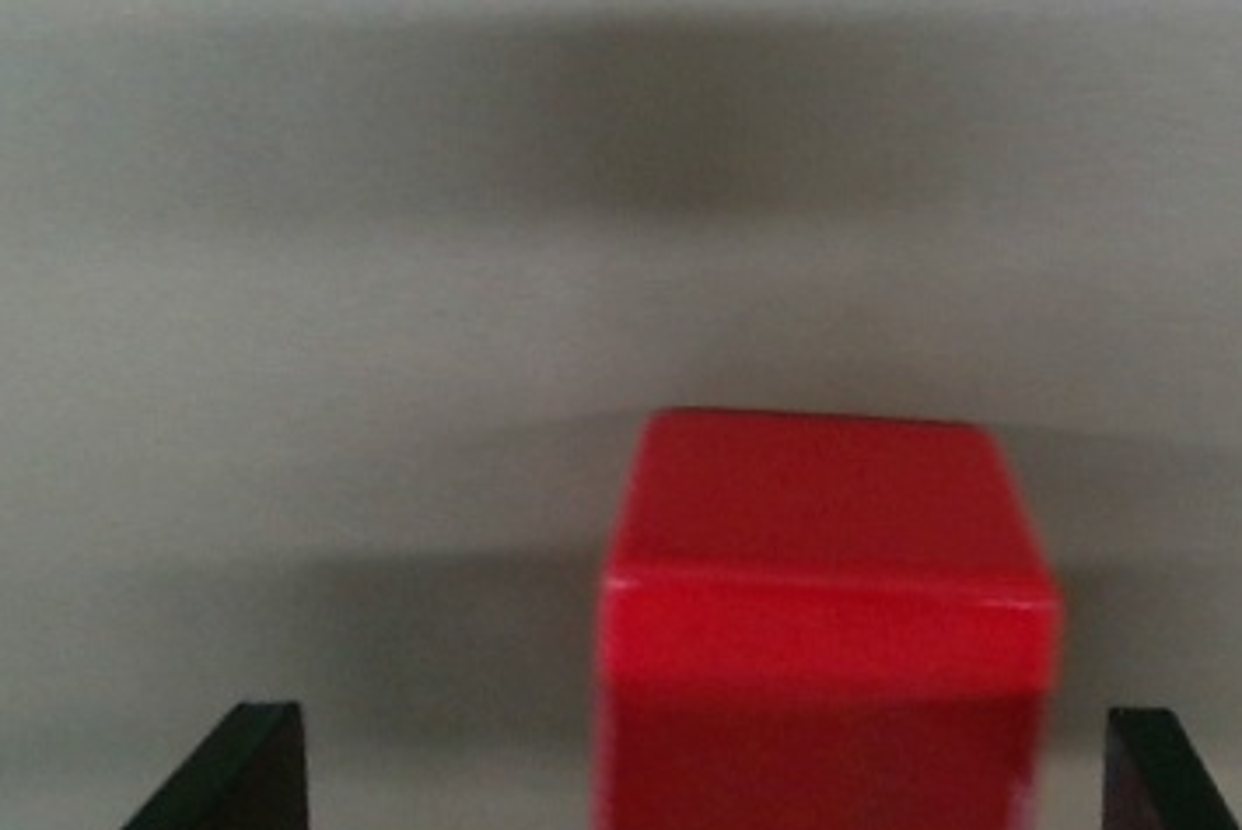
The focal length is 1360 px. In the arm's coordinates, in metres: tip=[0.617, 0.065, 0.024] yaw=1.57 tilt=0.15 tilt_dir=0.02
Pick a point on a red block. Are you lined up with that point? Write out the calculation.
Red block: pixel (827, 621)
Where the gripper would land: (709, 738)
Offset right in the picture ≈ 0.015 m
Offset up in the picture ≈ 0.022 m
Picture right, in the arm's axes = (cos(yaw), sin(yaw)) = (cos(1.57), sin(1.57)) = (0.001, 1.000)
Picture up, in the arm's axes = (-sin(yaw), cos(yaw)) = (-1.000, 0.001)
Move = offset right × picture right + offset up × picture up = 0.015 × (0.001, 1.000) + 0.022 × (-1.000, 0.001) = (-0.022, 0.015) m
Target = tip + move = (0.617, 0.065) + (-0.022, 0.015) = (0.595, 0.080) m
Distance to move = √((-0.022)² + 0.015²) = 0.027 m
Lined up (within 0.02 m)? 0.027 ≥ 0.02, so no
